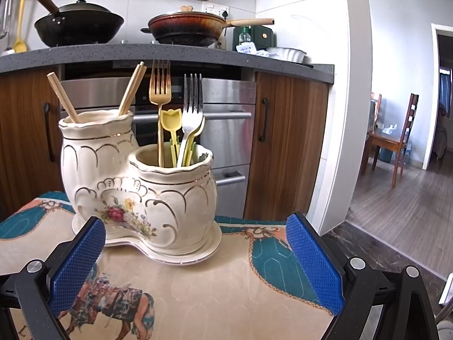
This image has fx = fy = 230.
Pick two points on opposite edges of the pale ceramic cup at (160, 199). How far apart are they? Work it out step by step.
Actual size ≈ 11.0 cm
Edge pixels: (103, 198), (216, 200)
Size in the image = √((216 - 103)² + (200 - 198)²) = 113 px
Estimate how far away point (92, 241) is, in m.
0.090
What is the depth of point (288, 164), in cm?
89.5
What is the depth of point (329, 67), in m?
0.846
